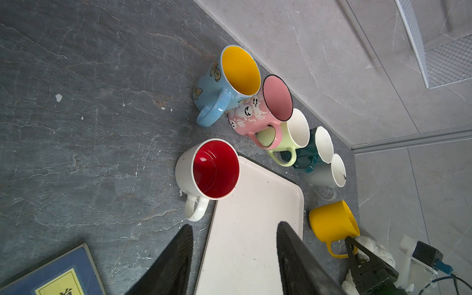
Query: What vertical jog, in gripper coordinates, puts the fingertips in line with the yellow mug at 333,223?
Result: 0.270 m down
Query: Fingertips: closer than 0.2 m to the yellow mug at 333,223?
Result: no
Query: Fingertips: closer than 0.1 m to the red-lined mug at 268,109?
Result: no
